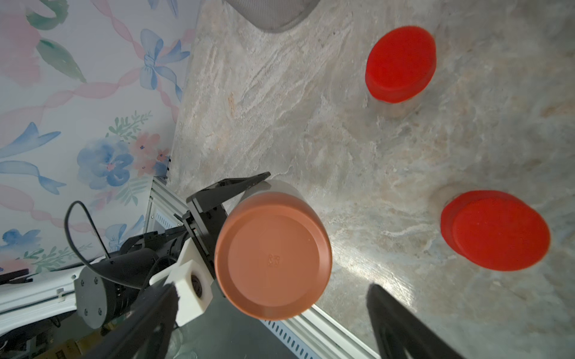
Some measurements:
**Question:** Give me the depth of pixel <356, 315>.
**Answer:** Around 378mm.

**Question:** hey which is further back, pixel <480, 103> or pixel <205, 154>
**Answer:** Looks like pixel <205, 154>.

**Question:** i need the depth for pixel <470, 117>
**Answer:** Close to 285mm.

